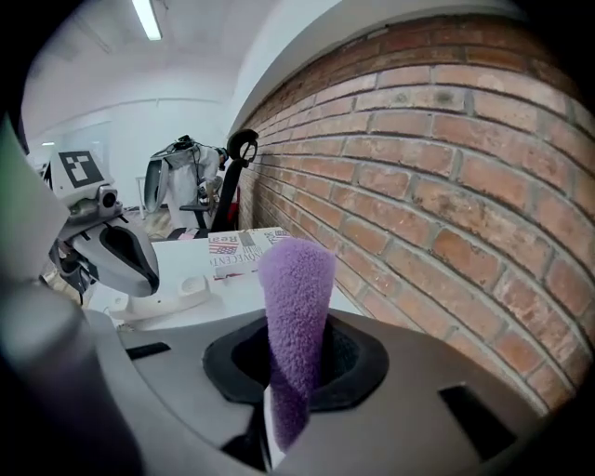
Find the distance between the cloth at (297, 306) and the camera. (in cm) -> 6.3 cm
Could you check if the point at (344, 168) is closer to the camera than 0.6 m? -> Yes
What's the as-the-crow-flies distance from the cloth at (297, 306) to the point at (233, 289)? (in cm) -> 27.5 cm
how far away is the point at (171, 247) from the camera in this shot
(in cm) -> 34.4 cm
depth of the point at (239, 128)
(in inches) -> 60.3 in
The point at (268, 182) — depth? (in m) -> 0.737 m
